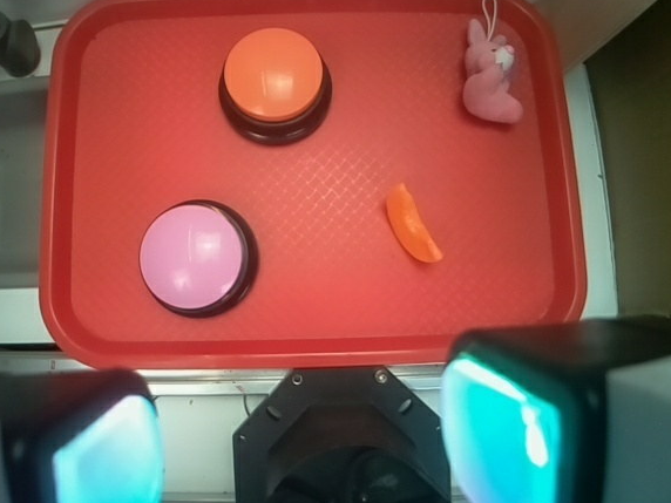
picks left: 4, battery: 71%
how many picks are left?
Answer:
There are 4 picks left.
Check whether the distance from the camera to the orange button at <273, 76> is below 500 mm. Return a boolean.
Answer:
true
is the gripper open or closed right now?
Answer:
The gripper is open, with its two fingers wide apart.
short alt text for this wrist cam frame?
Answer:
Red tray with small objects
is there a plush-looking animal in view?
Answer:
Yes, there's a small pink one with a hanging loop in the top right.
